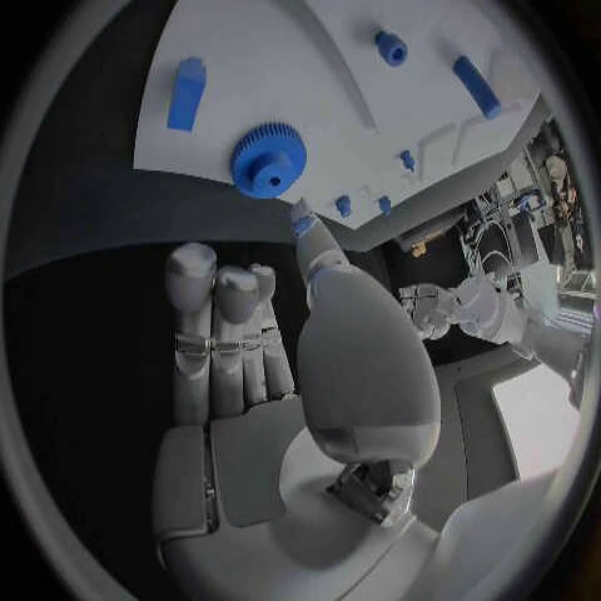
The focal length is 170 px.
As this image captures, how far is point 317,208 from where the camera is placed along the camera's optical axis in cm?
23.0

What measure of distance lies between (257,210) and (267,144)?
0.332ft

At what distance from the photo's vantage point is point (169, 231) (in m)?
0.15

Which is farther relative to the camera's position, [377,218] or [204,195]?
[377,218]

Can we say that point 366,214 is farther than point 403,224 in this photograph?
No

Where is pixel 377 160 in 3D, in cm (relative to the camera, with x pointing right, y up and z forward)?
(9.6, 13.0, 15.8)

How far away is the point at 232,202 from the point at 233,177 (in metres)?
0.05

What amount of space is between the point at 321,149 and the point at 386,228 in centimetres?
45.7

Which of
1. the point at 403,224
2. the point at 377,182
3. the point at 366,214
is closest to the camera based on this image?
the point at 377,182

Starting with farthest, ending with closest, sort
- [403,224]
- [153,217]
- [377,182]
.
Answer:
[403,224] > [377,182] > [153,217]

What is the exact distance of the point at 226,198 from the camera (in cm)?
15.2

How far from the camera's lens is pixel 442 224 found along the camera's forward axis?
1.03m

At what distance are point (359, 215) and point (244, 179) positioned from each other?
0.26 metres

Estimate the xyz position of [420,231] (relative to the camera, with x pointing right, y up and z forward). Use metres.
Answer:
(1.071, 0.476, 1.175)

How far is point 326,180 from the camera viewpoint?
17.5 centimetres

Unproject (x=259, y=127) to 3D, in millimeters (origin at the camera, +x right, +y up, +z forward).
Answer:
(-25, 97, 93)

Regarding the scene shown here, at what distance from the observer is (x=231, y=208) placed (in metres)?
0.17

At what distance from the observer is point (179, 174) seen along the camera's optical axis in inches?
4.00

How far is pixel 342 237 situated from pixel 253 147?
1.218 ft

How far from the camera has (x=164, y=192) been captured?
10.8cm

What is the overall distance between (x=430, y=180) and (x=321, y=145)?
0.819 feet

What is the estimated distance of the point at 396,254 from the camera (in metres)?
2.38

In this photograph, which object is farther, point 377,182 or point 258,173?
point 377,182
